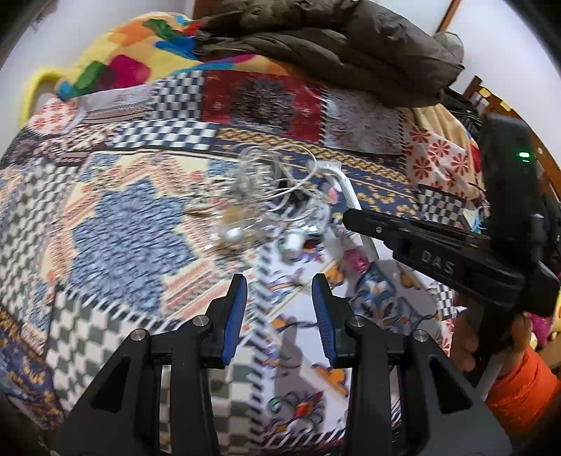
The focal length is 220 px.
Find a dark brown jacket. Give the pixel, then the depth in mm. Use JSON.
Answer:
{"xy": [336, 49], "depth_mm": 246}

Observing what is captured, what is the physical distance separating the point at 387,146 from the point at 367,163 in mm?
104

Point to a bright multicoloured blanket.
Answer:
(115, 66)

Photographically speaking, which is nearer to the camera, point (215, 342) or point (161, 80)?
point (215, 342)

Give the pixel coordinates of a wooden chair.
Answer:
[490, 102]

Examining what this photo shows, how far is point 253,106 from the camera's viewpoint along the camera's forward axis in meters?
0.311

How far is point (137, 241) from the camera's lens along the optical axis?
0.505 ft

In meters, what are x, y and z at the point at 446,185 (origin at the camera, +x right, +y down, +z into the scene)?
(0.296, -0.072, 0.296)

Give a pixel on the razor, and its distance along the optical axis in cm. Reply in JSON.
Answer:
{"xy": [345, 185], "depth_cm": 18.1}

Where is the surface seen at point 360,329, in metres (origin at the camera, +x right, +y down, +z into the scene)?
(0.031, 0.039, 0.071)

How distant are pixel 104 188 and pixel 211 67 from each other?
254 millimetres

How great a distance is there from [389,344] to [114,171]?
277 millimetres

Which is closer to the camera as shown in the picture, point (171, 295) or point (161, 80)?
point (171, 295)

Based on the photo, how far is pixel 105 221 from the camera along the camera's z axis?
6.03 inches

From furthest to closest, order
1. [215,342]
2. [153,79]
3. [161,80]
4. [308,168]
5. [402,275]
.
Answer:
[153,79] > [161,80] > [308,168] > [402,275] > [215,342]

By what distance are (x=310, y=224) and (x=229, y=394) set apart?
0.154 m

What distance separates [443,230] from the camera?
13.9 cm

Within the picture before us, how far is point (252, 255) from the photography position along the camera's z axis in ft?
0.564

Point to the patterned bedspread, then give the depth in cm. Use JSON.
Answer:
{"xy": [133, 224], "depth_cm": 16.0}

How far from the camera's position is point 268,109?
316mm

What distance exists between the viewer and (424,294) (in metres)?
0.189

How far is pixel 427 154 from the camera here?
0.300 metres
